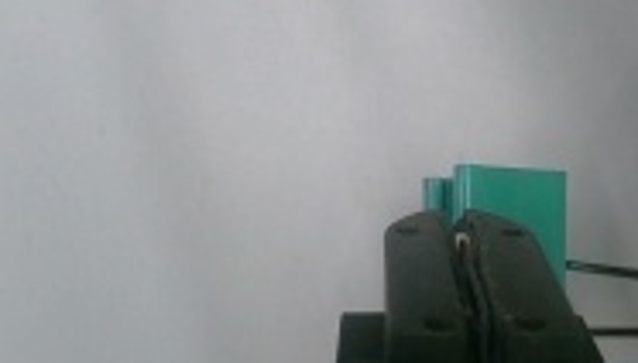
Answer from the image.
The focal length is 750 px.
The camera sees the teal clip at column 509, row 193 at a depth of 12.4 centimetres.
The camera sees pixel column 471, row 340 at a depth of 8.2 centimetres.
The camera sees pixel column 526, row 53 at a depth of 16.0 centimetres.
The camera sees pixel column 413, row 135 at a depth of 16.2 centimetres.
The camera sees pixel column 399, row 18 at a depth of 16.9 centimetres.
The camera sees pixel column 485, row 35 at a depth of 16.3 centimetres.
